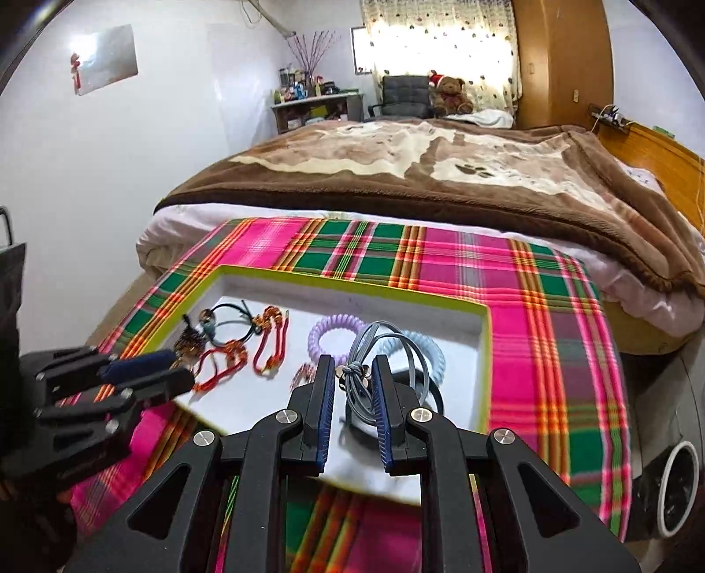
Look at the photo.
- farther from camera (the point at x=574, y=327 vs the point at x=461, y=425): The point at x=574, y=327
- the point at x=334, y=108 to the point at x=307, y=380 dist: 100.4 inches
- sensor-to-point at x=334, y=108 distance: 80.0 inches
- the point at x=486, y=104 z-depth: 67.2 inches
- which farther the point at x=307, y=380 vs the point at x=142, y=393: The point at x=307, y=380
